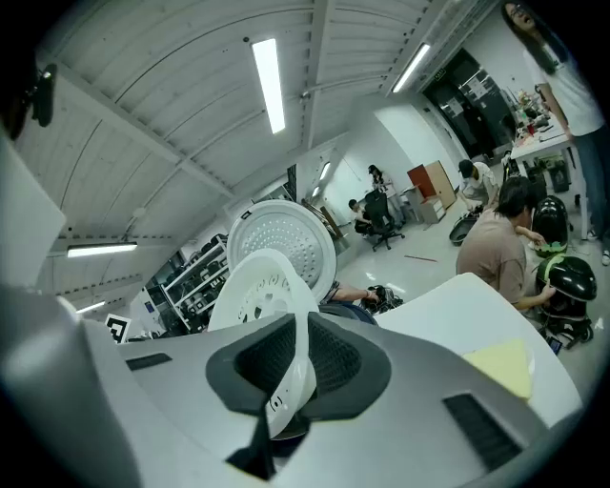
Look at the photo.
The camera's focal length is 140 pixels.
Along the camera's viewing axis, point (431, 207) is 1926 mm out.
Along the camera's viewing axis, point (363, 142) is 2849 mm out.
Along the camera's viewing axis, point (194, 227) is 2919 mm out.
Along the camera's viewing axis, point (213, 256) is 2750 mm out.
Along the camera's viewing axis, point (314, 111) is 1864 mm out.
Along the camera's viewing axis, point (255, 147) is 2256 mm out.
